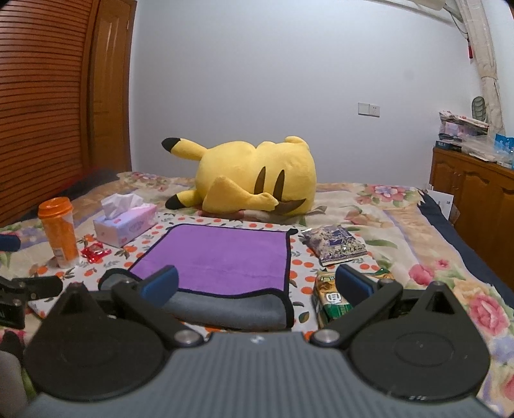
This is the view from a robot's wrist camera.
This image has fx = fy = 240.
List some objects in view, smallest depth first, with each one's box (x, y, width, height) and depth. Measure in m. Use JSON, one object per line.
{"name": "green snack bag", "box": [312, 271, 40, 56], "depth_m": 0.295}
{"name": "orange plastic bottle", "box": [38, 197, 41, 71], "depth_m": 0.330}
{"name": "red candy wrapper", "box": [81, 242, 31, 21], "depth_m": 0.431}
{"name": "purple cloth mat", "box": [130, 224, 160, 72], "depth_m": 0.459}
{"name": "tissue box", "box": [93, 204, 64, 44], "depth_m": 0.466}
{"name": "yellow plush toy", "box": [162, 136, 154, 79], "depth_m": 0.688}
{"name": "wooden door", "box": [430, 153, 32, 51], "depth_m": 1.325}
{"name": "white wall switch", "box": [368, 104, 12, 13], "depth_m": 1.517}
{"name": "white wall switch", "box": [358, 103, 12, 12], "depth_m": 1.530}
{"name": "wooden door", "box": [90, 0, 46, 172], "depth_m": 1.641}

